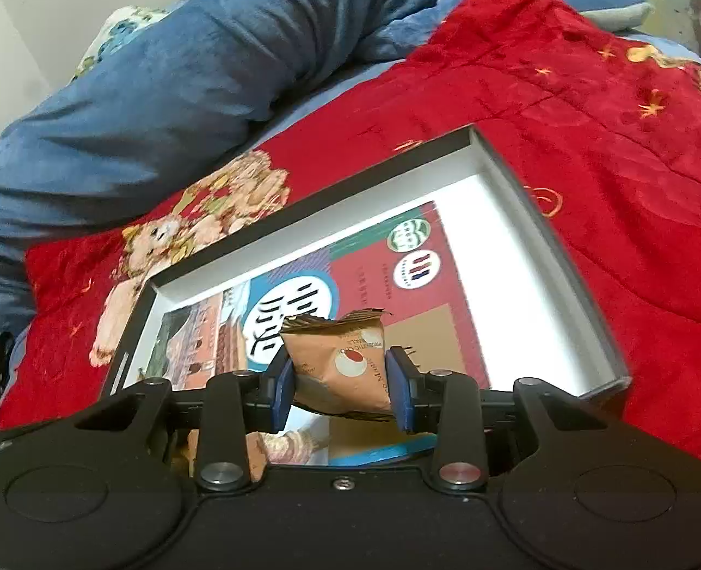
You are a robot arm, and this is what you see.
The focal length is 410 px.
Point to the red blanket, then give the depth in centimetres.
(645, 185), 20 centimetres
At which pixel can you see a shallow box, and how far away, in centimetres?
(552, 262), 18 centimetres
Relative to the camera, is the point at (431, 64) farther off than the point at (313, 212)? (yes/no)
yes
If I'm looking through this camera, how far away is the point at (260, 245) in centimetres? Roughly is fine.
Its depth is about 33 centimetres.
So how far away from us is the rolled blue duvet at (182, 77) in this picture in centimetres? Roughly is fine.
54 centimetres from the camera.
